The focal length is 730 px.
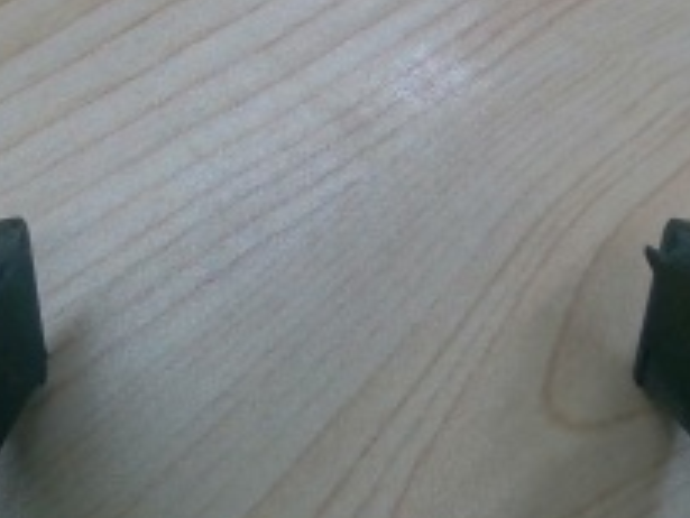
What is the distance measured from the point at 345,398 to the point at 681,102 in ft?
0.246

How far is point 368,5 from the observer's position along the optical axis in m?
0.129

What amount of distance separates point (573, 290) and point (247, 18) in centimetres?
7.0

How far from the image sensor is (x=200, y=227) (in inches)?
4.25

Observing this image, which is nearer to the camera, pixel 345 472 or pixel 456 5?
pixel 345 472

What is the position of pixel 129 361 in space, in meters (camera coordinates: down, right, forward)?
(0.014, -0.030, 0.099)

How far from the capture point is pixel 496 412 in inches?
3.94

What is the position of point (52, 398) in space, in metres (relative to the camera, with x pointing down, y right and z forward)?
(0.019, -0.040, 0.096)

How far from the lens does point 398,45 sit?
0.125m

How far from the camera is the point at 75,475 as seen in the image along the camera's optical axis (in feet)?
0.302

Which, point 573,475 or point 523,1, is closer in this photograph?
point 573,475

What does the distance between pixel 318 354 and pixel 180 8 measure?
67 mm

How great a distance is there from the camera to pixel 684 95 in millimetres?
125

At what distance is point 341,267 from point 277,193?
0.016 metres

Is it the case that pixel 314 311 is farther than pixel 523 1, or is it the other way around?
pixel 523 1

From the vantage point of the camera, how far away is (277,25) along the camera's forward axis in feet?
0.412

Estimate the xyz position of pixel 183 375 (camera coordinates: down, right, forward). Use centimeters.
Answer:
(1.6, -2.2, 9.9)

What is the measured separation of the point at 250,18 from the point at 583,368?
78 mm

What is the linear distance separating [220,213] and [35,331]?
0.034m

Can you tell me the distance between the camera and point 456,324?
0.344ft

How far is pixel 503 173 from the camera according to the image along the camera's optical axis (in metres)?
0.116
